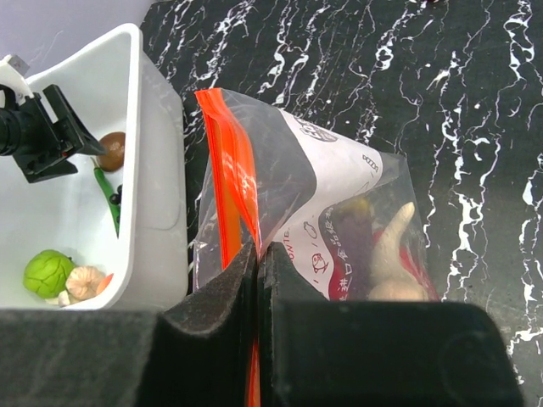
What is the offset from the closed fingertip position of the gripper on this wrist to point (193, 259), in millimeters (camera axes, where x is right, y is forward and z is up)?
(-101, 354, -58)

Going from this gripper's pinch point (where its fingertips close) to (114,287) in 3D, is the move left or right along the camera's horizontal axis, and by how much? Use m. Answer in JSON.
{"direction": "left", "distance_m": 0.145}

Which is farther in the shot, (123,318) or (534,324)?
(534,324)

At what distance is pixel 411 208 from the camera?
1.321 ft

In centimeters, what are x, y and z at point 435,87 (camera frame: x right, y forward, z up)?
(20.5, 45.4, 14.5)

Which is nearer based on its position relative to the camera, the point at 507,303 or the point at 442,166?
the point at 507,303

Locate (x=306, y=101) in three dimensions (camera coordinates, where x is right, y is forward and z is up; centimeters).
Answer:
(5.1, 53.1, 14.7)

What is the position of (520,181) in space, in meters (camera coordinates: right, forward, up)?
(0.258, 0.371, 0.023)

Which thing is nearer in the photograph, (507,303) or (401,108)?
(507,303)

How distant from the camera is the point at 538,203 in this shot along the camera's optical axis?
35.6cm

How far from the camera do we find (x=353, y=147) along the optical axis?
0.614 ft

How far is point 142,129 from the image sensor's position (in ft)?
1.508

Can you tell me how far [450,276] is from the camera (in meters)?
0.365

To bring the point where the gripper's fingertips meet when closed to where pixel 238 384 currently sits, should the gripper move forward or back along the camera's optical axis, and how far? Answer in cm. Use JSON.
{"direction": "back", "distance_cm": 6.4}

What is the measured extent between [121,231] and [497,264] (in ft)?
1.230

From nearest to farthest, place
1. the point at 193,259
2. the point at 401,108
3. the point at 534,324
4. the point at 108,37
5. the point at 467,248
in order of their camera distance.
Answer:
the point at 534,324 < the point at 467,248 < the point at 401,108 < the point at 193,259 < the point at 108,37

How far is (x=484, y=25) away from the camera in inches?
18.11

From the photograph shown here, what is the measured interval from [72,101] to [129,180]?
33.1 cm

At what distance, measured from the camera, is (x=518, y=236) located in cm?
35.3

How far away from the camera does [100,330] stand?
3.2 cm

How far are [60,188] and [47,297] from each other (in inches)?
8.10

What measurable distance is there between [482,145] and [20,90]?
0.582 meters

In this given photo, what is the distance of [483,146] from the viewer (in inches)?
15.79

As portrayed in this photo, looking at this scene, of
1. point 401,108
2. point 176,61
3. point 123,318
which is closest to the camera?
point 123,318

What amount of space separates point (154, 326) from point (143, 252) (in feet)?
1.273

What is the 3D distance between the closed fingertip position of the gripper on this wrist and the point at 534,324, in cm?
30.9

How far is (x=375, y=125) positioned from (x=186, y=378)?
46.1cm
